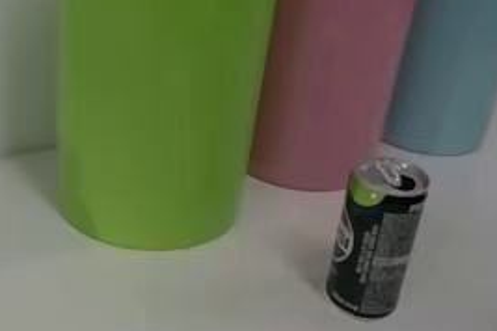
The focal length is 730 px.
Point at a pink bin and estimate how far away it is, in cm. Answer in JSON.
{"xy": [343, 12], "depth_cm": 56.1}
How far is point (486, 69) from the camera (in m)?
0.695
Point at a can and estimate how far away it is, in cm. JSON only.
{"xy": [384, 207], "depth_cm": 44.4}
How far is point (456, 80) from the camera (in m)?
0.691
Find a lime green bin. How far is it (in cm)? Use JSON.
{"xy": [162, 49], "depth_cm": 45.4}
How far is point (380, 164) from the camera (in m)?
0.457
